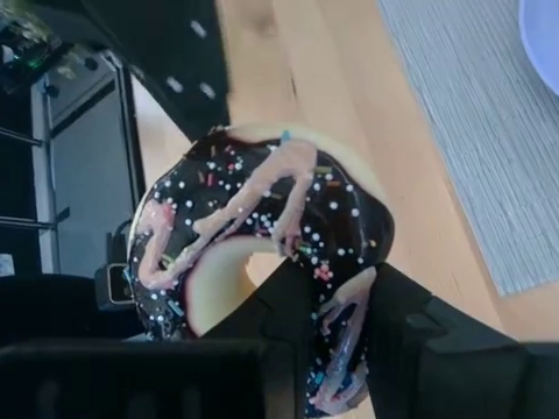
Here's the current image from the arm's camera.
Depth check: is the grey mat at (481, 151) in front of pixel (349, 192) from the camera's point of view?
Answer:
No.
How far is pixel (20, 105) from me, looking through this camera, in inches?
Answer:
98.2 in.
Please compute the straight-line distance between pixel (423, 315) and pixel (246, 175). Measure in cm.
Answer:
5.1 cm.
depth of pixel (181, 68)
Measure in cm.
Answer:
11.5 cm.
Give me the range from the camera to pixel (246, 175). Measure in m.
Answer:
0.093 m.
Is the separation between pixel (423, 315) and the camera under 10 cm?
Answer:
Yes.
